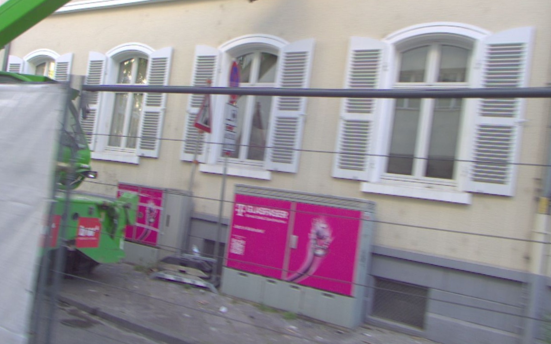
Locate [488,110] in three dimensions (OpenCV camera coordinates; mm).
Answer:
(2652, -736, 5969)

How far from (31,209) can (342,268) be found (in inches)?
166

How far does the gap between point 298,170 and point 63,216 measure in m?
4.92

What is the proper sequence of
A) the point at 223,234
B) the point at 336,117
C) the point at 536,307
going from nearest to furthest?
the point at 536,307, the point at 336,117, the point at 223,234

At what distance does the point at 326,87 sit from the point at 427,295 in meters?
3.19

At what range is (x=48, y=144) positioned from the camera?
98.3 inches

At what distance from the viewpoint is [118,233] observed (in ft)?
20.9

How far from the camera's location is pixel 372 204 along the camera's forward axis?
19.5 feet

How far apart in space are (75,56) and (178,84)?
10.1 ft

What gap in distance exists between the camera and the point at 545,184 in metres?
5.60

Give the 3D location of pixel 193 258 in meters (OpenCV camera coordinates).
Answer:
(-1.41, 1.42, 7.63)

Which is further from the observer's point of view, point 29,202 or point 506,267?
point 506,267

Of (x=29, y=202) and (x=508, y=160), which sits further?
(x=508, y=160)

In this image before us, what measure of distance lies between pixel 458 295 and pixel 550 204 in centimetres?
147

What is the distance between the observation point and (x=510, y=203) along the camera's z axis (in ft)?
19.0

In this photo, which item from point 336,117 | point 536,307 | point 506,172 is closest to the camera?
point 536,307

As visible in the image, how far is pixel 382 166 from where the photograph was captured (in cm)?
671

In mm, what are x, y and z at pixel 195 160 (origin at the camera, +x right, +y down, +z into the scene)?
(-1291, -184, 7207)

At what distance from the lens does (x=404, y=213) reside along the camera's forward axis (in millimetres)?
6341

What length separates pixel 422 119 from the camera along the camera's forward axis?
6529 millimetres

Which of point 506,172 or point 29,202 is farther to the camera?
point 506,172

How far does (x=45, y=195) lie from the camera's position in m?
2.48

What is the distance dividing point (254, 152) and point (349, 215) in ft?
7.75
